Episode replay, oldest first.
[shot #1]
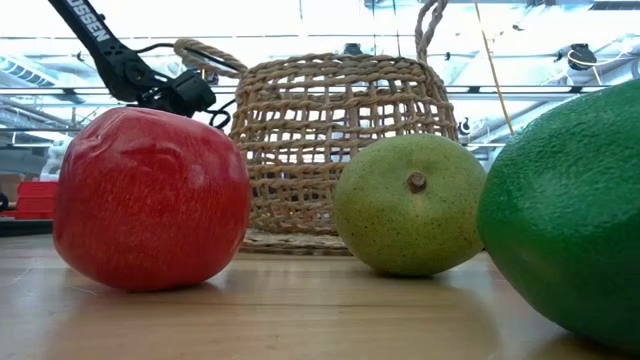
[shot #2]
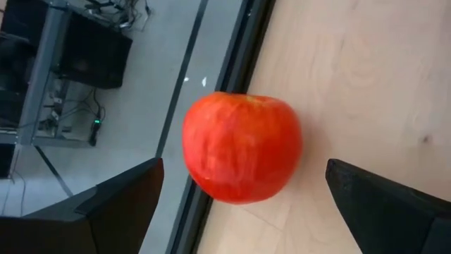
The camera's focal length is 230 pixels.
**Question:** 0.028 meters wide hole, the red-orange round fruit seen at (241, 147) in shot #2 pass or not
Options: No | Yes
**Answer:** No

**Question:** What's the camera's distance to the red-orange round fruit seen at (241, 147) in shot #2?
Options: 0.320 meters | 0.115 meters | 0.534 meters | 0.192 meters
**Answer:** 0.115 meters

